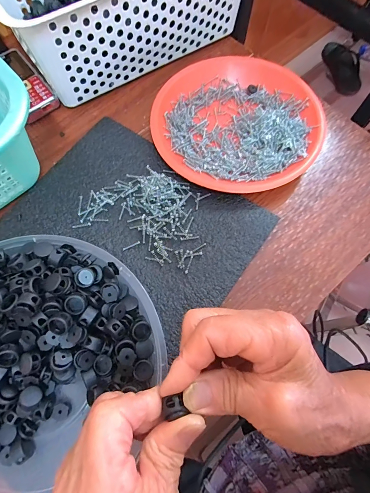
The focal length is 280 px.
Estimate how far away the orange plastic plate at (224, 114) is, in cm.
33.5
